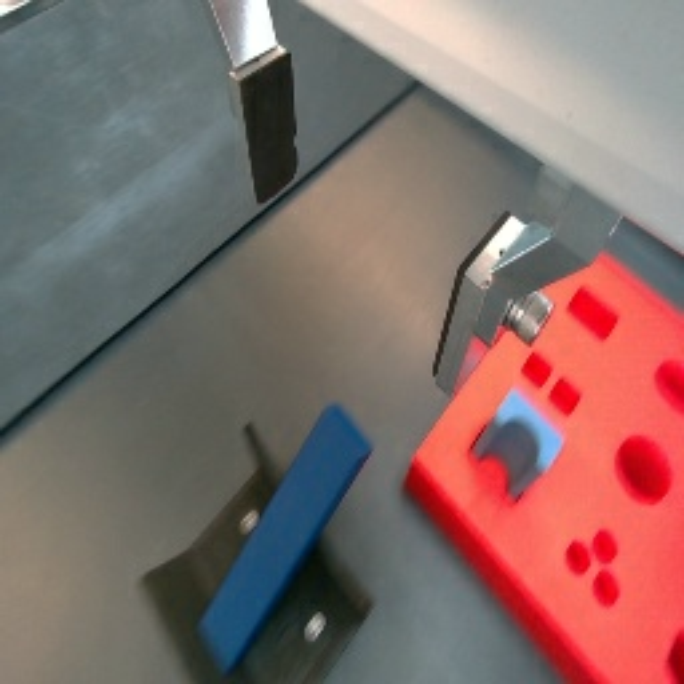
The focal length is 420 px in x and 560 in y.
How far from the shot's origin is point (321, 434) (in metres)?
0.252

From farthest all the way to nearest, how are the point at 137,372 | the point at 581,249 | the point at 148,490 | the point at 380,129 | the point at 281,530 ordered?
the point at 380,129
the point at 137,372
the point at 148,490
the point at 281,530
the point at 581,249

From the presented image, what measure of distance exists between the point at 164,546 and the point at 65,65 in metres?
0.321

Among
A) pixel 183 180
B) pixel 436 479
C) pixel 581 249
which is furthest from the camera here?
pixel 183 180

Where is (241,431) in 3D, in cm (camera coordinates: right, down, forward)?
(-8.0, 5.9, 36.2)

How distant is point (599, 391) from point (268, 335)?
0.282m

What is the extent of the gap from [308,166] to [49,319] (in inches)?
11.05

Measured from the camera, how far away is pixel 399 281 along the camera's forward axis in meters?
0.422

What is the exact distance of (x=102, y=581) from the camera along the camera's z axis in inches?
12.44

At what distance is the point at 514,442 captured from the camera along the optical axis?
0.277 meters

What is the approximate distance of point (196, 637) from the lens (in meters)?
0.278

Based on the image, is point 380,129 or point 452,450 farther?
point 380,129

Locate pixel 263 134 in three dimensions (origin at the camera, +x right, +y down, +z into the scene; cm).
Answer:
(-2.5, -5.4, 14.5)

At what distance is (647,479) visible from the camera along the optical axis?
31.4 centimetres

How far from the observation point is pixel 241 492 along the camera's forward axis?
0.335 meters

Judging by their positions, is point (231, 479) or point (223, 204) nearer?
point (231, 479)

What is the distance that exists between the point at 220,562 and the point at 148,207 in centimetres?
25.4

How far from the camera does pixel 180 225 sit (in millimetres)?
411

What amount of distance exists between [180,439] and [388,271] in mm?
233

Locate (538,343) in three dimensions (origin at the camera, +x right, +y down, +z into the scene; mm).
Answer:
(166, 1, 339)

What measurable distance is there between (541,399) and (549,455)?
0.076 m

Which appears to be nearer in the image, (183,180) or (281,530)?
(281,530)

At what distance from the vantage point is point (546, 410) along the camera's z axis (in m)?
0.316
